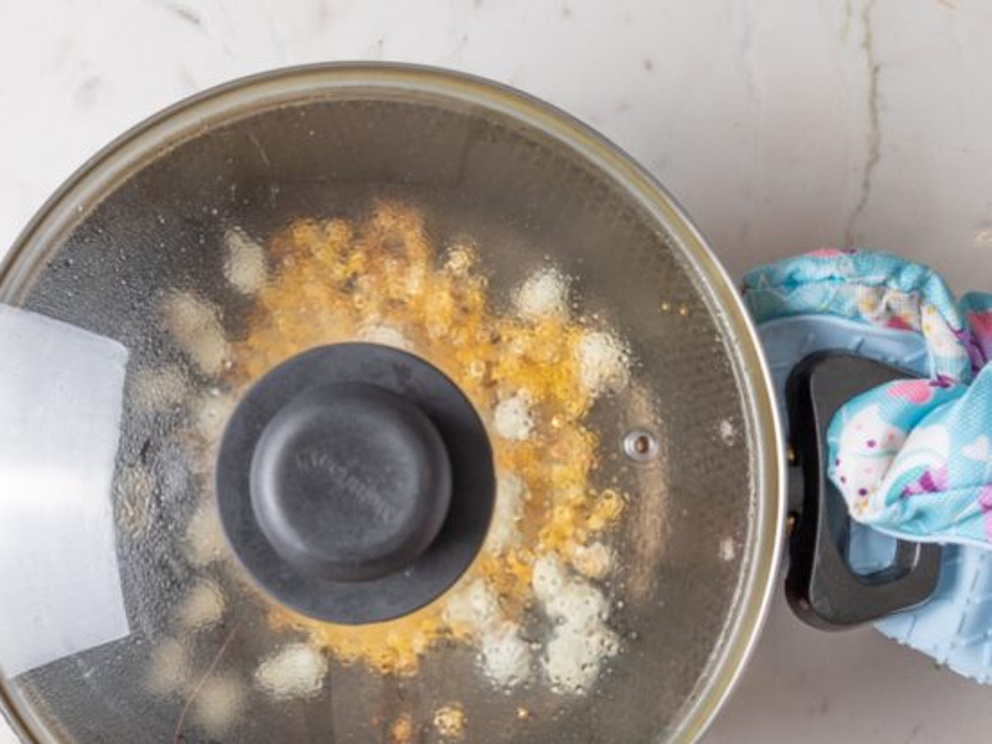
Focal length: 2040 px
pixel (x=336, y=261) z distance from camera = 56.5 cm
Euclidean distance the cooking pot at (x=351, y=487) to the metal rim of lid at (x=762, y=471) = 11.9 cm
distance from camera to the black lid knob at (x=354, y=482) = 52.5 cm
